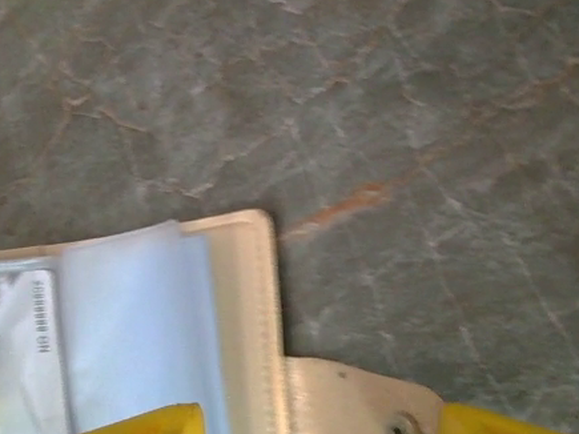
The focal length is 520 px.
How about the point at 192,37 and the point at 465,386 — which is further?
the point at 192,37

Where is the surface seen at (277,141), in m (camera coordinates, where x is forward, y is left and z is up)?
(0.148, 0.003, 0.021)

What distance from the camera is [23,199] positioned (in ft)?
0.718

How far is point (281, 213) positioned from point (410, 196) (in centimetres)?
3.8

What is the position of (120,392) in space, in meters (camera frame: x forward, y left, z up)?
(0.161, 0.052, -0.054)

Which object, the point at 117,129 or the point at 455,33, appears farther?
the point at 117,129

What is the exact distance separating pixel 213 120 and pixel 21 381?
10.8cm

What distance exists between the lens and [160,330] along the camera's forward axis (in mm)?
156

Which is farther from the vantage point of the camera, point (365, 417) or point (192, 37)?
point (192, 37)

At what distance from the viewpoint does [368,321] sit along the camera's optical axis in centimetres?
13.0

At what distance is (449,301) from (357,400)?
35 millimetres

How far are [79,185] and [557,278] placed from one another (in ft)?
0.542

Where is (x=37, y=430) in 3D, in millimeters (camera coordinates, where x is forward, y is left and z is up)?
(173, 83, -70)

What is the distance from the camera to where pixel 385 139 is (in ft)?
0.425

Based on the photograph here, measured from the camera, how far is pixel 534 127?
0.110 meters

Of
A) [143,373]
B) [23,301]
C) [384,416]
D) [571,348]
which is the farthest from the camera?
[23,301]

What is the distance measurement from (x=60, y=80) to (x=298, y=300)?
13.5cm

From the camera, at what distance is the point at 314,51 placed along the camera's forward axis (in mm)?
142

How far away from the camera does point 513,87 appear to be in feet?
0.369

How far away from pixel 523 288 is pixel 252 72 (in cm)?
9.5

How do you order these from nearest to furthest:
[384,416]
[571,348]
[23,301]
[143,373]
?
[571,348] → [384,416] → [143,373] → [23,301]

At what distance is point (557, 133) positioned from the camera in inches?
4.22

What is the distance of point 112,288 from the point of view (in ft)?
0.543
